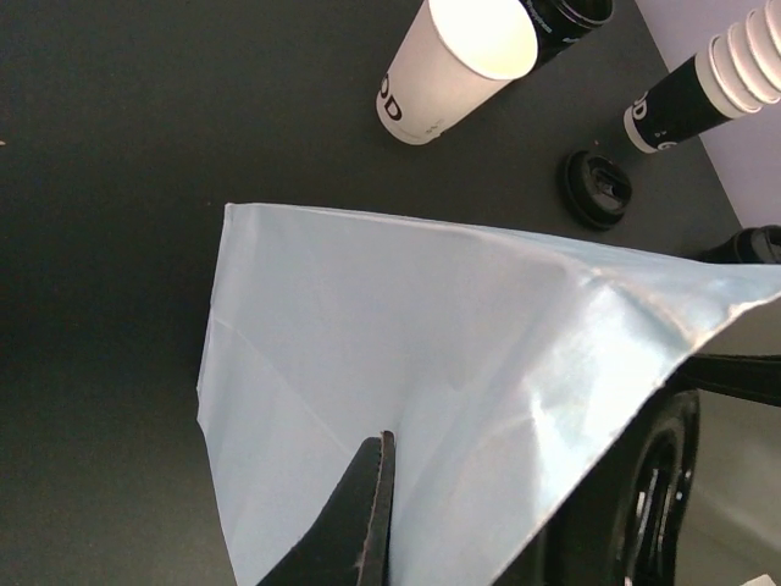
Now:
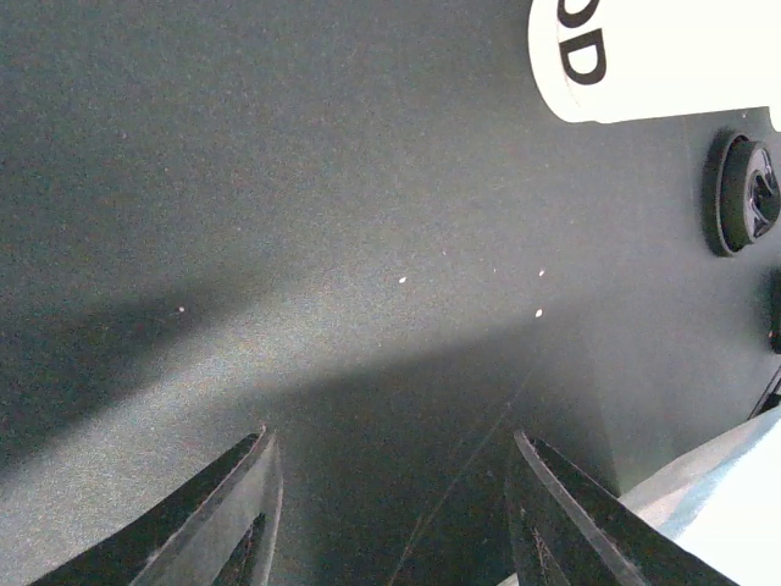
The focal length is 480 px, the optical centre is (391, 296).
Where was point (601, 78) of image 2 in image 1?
[402, 115]
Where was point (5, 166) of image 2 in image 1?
[155, 155]
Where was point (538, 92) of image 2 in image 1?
[387, 131]
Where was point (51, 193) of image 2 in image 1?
[167, 163]
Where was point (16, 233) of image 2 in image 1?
[156, 174]
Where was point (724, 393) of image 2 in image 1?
hidden
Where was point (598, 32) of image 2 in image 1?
[392, 96]
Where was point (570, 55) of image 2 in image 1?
[389, 109]
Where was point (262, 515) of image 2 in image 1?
on the gripper
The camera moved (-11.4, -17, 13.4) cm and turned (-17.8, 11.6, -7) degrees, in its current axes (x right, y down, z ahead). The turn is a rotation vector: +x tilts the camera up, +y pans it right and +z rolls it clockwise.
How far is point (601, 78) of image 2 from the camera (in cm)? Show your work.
Same point in image 1: (402, 115)
Lens distortion: small
With the camera's turn undone = (402, 115) rotated by (17.8, -11.6, 7) degrees = (333, -92)
Shift in x = 333 - 601 = -268 px
Pixels from centre = 333 - 391 = -58 px
Depth = (focal length · move right - pixels from centre · move ahead) / shift = (480 · (-11.4) - (-58) · 13.4) / (-268) = (-5472 - (-777.2)) / (-268) = -4694.8 / (-268) = 17.5 cm
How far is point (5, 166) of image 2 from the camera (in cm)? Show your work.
Same point in image 1: (155, 155)
Lens distortion: small
With the camera's turn undone = (155, 155) rotated by (17.8, -11.6, 7) degrees = (-6, -116)
Shift in y = -116 - 166 = -282 px
Pixels from centre = -116 - 296 = -412 px
Depth = (focal length · move down - pixels from centre · move ahead) / shift = (480 · (-17) - (-412) · 13.4) / (-282) = (-8160 - (-5520.8)) / (-282) = -2639.2 / (-282) = 9.4 cm
